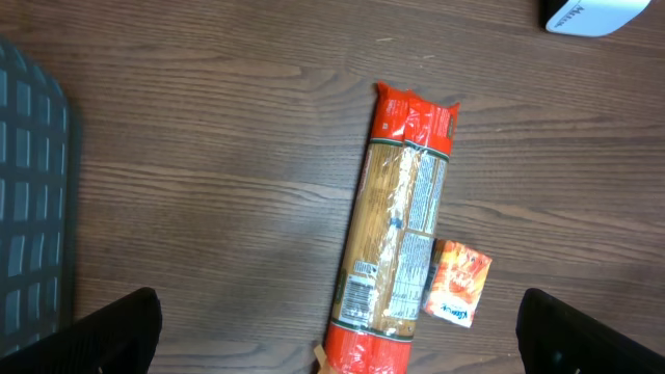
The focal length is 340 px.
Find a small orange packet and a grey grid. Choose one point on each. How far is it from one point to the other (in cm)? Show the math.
Small orange packet: pixel (460, 265), depth ≈ 33.3 cm
Grey grid: pixel (33, 103), depth ≈ 24.3 cm
Offset across the image ≈ 37.1 cm
Depth offset = 33.3 - 24.3 = 9.0 cm
Distance = √(offset across the image² + depth offset²) = √(37.1² + 9.0²) = 38.2 cm
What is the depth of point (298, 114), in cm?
35.4
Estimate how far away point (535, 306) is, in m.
0.08
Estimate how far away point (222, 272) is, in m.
0.33
